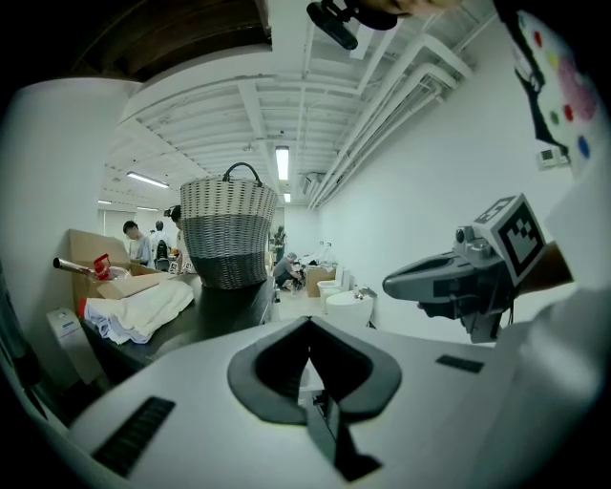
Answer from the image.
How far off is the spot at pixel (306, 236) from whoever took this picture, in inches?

185.3 inches

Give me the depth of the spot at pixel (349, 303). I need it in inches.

68.4 inches

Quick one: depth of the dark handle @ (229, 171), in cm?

42.3 centimetres

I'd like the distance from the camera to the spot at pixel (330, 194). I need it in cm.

388.3 centimetres

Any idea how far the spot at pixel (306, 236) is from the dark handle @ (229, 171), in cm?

429.4 centimetres

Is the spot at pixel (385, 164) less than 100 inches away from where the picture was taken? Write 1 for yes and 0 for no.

1

